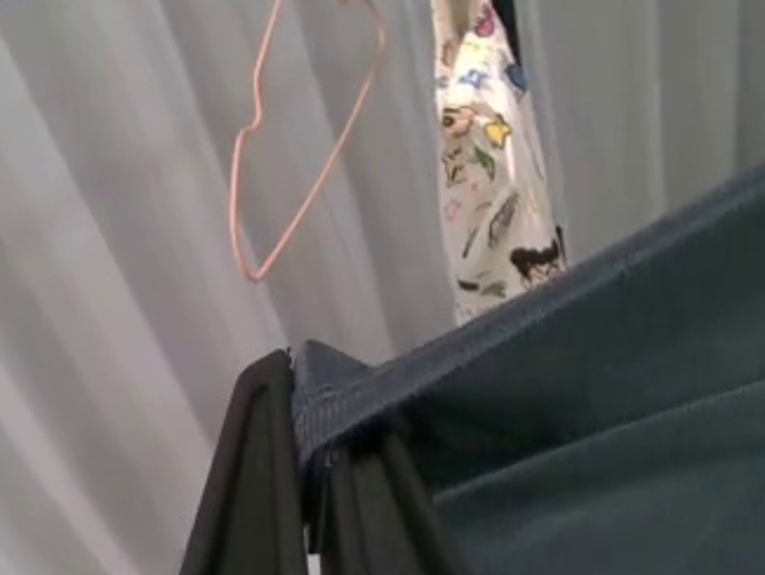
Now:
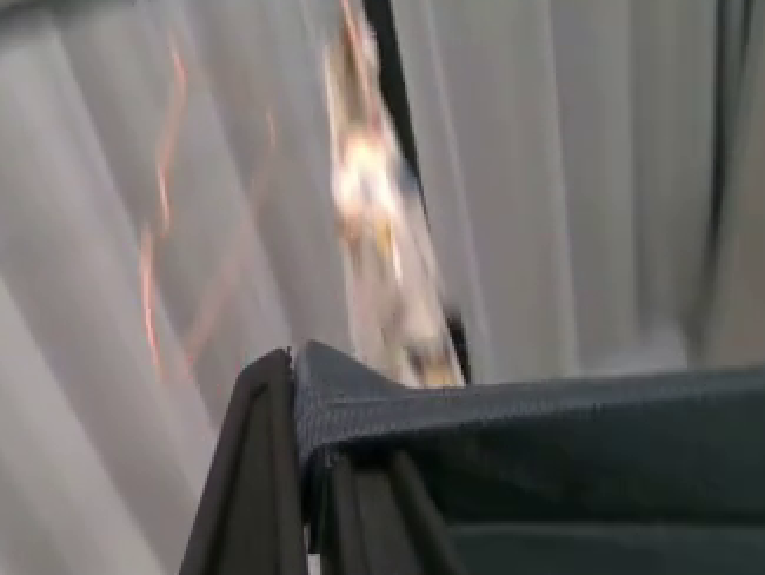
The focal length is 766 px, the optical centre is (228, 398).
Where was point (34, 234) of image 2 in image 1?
[120, 164]
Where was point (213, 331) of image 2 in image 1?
[294, 262]
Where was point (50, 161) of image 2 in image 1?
[137, 90]
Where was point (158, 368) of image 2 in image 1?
[240, 300]
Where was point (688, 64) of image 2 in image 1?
out of view
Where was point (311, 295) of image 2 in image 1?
[393, 227]
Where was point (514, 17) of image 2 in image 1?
out of view
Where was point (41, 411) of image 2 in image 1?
[125, 341]
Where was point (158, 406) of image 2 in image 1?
[239, 338]
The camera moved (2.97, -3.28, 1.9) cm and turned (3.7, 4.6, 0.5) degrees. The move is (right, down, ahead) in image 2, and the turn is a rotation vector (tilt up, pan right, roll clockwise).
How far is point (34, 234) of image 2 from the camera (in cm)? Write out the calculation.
In image 1: (120, 164)
Lens distortion: small
Corrected for the turn = (120, 164) rotated by (-3.7, -4.6, -0.5) degrees = (57, 215)
Shift in x = 57 - 34 = 23 px
Pixels from centre = 57 - 228 = -171 px
Depth = (focal length * move right - pixels from centre * move ahead) / shift = (766 * 2.97 - (-171) * 1.9) / 23 = (2275.02 - (-324.9)) / 23 = 2599.92 / 23 = 113.0 cm
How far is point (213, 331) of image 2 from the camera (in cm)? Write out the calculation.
In image 1: (294, 262)
Lens distortion: small
Corrected for the turn = (294, 262) rotated by (-3.7, -4.6, -0.5) degrees = (231, 313)
Shift in x = 231 - 213 = 18 px
Pixels from centre = 231 - 228 = 3 px
Depth = (focal length * move right - pixels from centre * move ahead) / shift = (766 * 2.97 - 3 * 1.9) / 18 = (2275.02 - 5.7) / 18 = 2269.32 / 18 = 126.1 cm
